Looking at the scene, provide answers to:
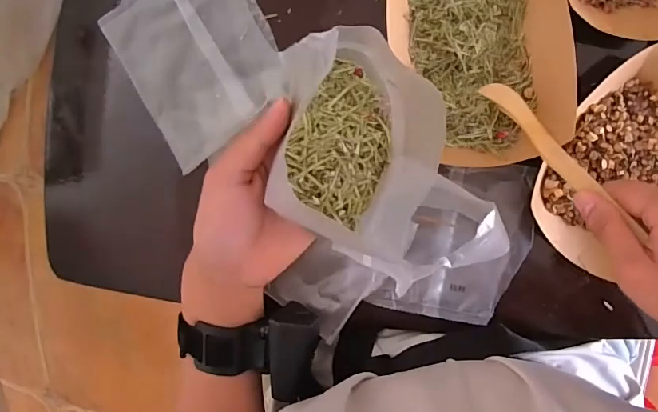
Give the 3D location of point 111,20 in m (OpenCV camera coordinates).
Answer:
(-0.180, -0.140, 0.340)

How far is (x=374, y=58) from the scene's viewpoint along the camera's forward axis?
26.0cm

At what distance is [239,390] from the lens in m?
0.341

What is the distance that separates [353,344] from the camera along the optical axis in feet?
1.295

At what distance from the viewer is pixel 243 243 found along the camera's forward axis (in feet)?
0.988

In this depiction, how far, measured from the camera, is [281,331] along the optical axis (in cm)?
32.7

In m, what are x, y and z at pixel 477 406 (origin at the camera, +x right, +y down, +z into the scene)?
(0.081, 0.116, 0.258)

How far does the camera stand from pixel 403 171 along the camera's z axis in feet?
0.850

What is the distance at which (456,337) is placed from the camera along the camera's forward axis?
1.152ft

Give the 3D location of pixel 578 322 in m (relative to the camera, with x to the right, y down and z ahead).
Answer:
(0.201, 0.098, 0.358)

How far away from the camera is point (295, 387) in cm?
33.8

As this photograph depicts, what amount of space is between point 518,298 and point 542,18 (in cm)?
21.3

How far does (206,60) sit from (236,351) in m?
0.203

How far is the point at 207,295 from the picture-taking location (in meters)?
0.320
